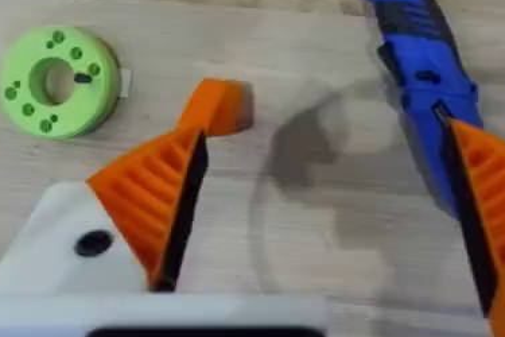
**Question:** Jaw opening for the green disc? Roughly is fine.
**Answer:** 93 mm

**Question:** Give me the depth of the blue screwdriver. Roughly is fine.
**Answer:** 352 mm

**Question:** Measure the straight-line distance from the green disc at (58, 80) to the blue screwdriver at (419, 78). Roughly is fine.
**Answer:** 286 mm

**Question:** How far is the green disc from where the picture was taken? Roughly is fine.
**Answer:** 398 mm

